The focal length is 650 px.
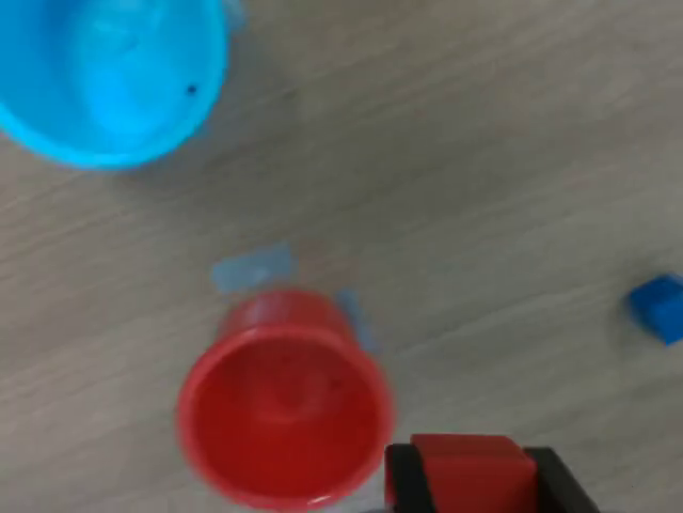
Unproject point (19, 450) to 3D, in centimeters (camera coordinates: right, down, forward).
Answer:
(-17.8, 10.6, 36.6)

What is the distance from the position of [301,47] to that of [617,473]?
1.006 ft

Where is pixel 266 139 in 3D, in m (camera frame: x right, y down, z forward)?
(-0.037, -0.060, 0.327)

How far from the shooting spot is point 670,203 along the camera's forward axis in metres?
0.35

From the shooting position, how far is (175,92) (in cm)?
31.2

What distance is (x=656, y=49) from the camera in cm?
32.8

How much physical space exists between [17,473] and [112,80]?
0.740 ft

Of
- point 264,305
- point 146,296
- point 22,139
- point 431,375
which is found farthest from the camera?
point 431,375

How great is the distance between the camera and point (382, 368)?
1.203ft

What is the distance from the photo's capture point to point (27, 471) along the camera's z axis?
370 millimetres

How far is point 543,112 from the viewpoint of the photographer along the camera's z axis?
1.091ft

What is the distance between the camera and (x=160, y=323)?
0.35 m

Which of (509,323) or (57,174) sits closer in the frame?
(57,174)

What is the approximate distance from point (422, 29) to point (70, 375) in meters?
0.26

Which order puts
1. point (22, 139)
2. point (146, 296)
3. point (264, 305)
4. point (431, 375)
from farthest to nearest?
point (431, 375), point (146, 296), point (264, 305), point (22, 139)

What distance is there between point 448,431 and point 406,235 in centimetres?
12.2

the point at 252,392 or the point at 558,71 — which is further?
the point at 252,392

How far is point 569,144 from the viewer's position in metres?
0.34

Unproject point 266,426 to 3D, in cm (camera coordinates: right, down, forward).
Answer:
(-4.0, 9.0, 34.9)

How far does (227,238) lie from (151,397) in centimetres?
10.0

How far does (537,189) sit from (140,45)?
20.9 cm

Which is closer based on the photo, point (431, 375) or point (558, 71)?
point (558, 71)

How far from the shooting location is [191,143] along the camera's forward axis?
1.068 ft
